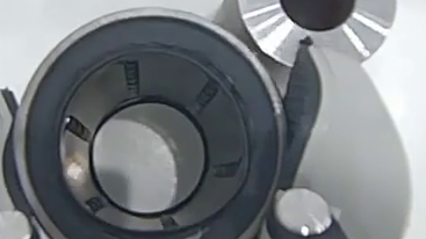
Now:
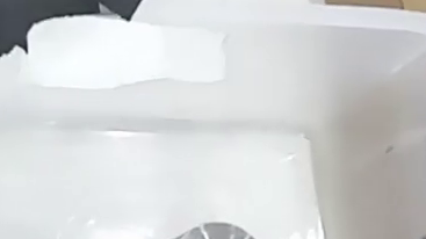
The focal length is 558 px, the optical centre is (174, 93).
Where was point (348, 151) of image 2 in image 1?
out of view
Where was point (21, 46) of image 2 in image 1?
out of view
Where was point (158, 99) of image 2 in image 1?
out of view
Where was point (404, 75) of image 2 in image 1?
out of view
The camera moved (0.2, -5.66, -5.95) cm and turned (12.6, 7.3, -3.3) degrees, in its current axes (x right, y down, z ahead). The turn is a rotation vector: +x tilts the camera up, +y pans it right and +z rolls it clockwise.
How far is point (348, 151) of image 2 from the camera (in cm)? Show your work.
Match in image 1: out of view, so can't triangulate
Estimated depth ~ 24.6 cm
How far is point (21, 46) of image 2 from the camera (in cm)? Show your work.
Match in image 1: out of view, so can't triangulate
Estimated depth ~ 18.5 cm
